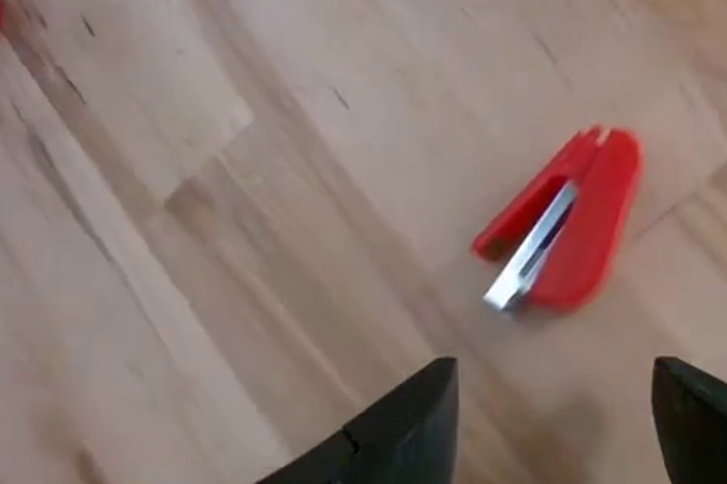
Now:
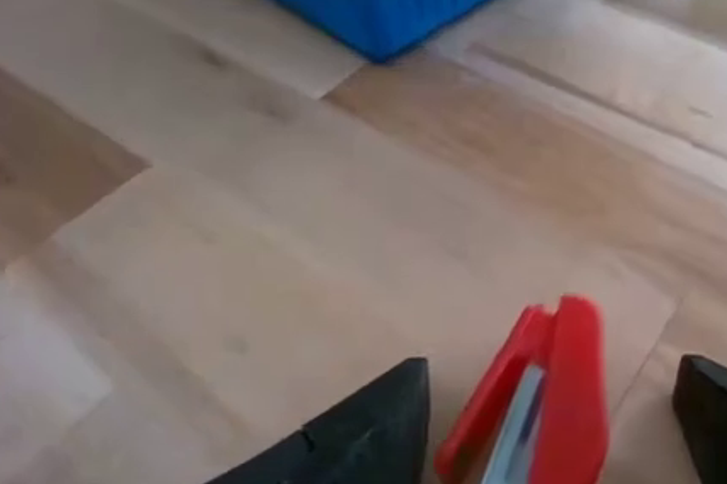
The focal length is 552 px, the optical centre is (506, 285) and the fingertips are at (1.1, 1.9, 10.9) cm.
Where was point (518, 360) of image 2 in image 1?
[559, 178]
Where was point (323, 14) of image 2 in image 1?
out of view
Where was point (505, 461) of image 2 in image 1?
[524, 259]
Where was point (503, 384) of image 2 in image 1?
[542, 195]
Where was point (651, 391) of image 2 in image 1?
[679, 230]
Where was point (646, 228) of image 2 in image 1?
out of view
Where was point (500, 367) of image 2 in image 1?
[542, 181]
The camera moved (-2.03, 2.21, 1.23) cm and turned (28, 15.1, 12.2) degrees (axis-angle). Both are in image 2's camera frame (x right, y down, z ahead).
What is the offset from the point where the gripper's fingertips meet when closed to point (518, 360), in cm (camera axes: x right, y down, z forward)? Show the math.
Same point in image 1: (559, 178)
Lens distortion: small
Corrected for the turn = (559, 178) rotated by (-28, -15.1, -12.2) degrees = (415, 461)
Disparity in x = 415 - 518 = -103 px
Pixels from centre = 415 - 506 = -91 px
Depth = (focal length * move right - pixels from centre * move ahead) / disparity = (552 * (-2.03) - (-91) * 1.23) / (-103) = (-1120.56 - (-111.93)) / (-103) = -1008.63 / (-103) = 9.8 cm
Right of the camera = (x - centre x) * depth / focal length = (518 - 506) * 9.8 / 552 = 0.2 cm
Down from the camera = (y - centre y) * depth / focal length = (360 - 285) * 9.8 / 552 = 1.3 cm
From the fingertips = (right, down, depth) - fingertips = (0.2, 1.3, 9.8) - (1.1, 1.9, 10.9) = (-0.9, -0.6, -1.1) cm
If I closed now, would that point be between the fingertips? yes
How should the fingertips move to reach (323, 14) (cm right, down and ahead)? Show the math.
Same point in image 1: out of view, so can't triangulate
Estimated depth: about 16.8 cm
Right of the camera = (x - centre x) * depth / focal length = (323 - 506) * 16.8 / 552 = -5.6 cm
Down from the camera = (y - centre y) * depth / focal length = (14 - 285) * 16.8 / 552 = -8.2 cm
From the fingertips = (right, down, depth) - fingertips = (-5.6, -8.2, 16.8) - (1.1, 1.9, 10.9) = (-6.7, -10.1, 5.9) cm
If I closed now, would that point be between the fingertips? no
